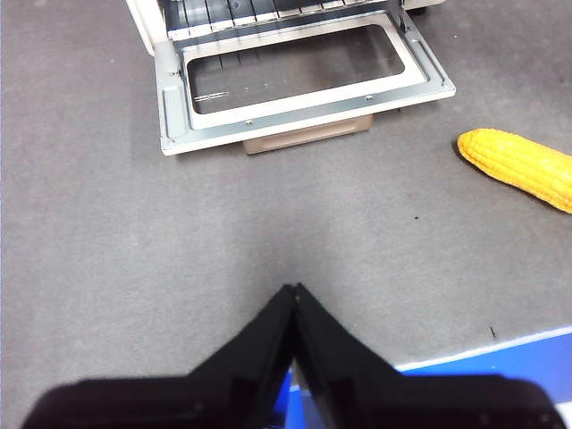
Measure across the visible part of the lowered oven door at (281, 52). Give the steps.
True span ≈ 28.7 cm
Edges: (155, 76), (416, 28)
Span in pixels = √((416 - 155)² + (76 - 28)²) = 265 px
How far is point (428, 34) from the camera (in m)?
0.503
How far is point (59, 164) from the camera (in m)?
0.437
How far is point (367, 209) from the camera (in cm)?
39.1
